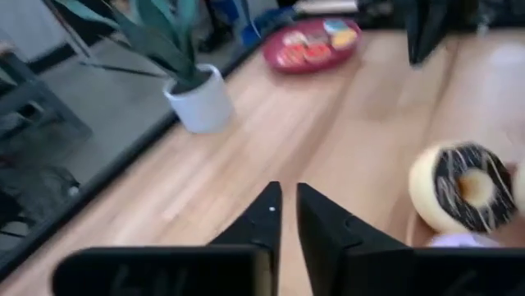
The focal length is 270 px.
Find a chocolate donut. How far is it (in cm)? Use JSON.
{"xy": [462, 197], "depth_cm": 21.4}
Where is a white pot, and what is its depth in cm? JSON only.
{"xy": [203, 107], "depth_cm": 42.4}
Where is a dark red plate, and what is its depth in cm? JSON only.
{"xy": [290, 58], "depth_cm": 52.2}
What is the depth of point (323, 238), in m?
0.070
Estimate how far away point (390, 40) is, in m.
0.508
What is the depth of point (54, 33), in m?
3.591
